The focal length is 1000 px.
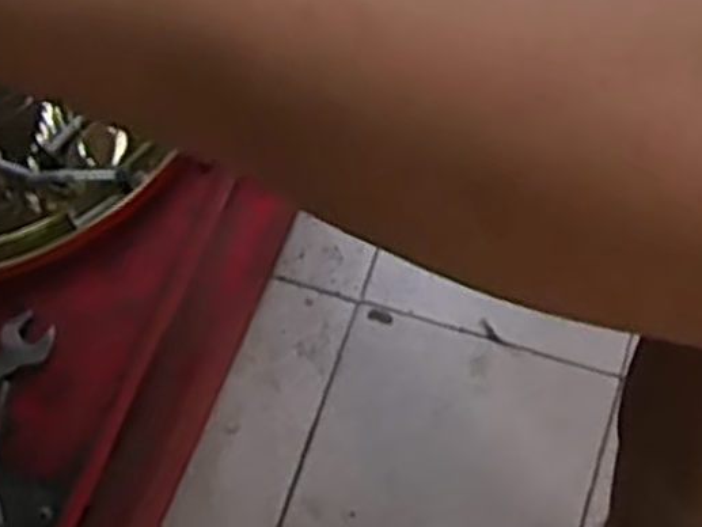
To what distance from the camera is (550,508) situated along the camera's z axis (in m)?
0.695

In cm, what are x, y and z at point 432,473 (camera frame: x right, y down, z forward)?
(5.8, 14.9, 70.8)

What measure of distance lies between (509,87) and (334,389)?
59.0cm

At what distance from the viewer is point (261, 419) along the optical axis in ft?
2.414

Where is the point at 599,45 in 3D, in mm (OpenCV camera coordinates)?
(41, -36, 162)

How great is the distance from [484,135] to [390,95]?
0.019 metres

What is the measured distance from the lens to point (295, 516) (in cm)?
71.1

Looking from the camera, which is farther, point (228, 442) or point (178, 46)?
point (228, 442)

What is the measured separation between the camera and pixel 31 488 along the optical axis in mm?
401

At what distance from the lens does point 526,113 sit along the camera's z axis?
165 mm

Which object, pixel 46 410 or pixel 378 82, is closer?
pixel 378 82

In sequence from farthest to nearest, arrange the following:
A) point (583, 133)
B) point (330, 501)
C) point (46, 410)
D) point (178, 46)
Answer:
point (330, 501)
point (46, 410)
point (178, 46)
point (583, 133)

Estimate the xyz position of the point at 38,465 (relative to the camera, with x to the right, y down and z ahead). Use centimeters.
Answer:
(-12.2, 8.0, 40.5)

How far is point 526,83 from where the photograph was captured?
0.544 ft

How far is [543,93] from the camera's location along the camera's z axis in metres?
0.165

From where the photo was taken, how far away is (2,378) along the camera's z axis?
0.413m

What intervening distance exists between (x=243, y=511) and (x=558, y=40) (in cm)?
60.1

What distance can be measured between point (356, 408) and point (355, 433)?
2.0cm

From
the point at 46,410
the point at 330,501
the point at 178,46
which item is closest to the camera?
the point at 178,46

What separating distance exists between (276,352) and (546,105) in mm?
611

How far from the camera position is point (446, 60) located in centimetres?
17.3

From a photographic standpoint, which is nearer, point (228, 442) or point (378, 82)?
point (378, 82)

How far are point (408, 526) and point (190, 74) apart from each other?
55.1 centimetres
